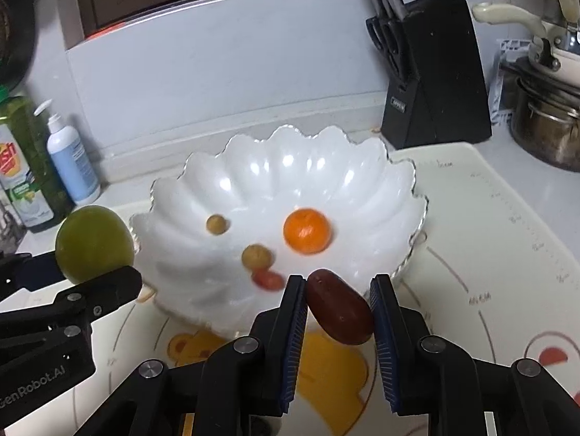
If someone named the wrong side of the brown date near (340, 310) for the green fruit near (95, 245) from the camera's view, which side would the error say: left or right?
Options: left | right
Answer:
right
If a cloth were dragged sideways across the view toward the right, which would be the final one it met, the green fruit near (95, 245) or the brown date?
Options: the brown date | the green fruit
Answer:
the brown date
